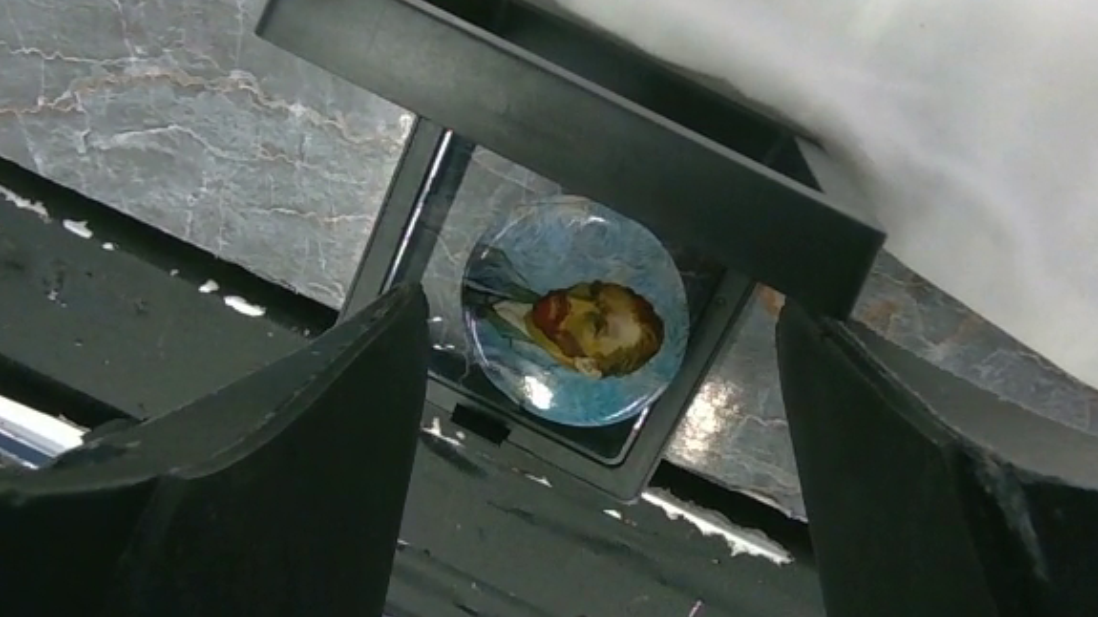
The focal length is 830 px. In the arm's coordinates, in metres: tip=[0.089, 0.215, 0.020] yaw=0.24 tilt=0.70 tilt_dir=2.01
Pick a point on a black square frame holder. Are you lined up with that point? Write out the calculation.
Black square frame holder: at (522, 85)
Where the gripper would land if lowered vertically: (602, 299)
Offset right in the picture: about 0.000 m
Offset up in the picture: about 0.042 m
Picture right, in the arm's axes = (cos(yaw), sin(yaw)) = (cos(0.24), sin(0.24)) = (0.971, 0.238)
Picture up, in the arm's axes = (-sin(yaw), cos(yaw)) = (-0.238, 0.971)
Move = offset right * picture right + offset up * picture up = 0.000 * (0.971, 0.238) + 0.042 * (-0.238, 0.971) = (-0.010, 0.041) m
New position = tip + move = (0.089, 0.215) + (-0.010, 0.041) = (0.079, 0.256) m
Length of the move = sqrt((-0.010)^2 + 0.041^2) = 0.042 m
Lined up (within 0.02 m)? 0.042 >= 0.02, so no
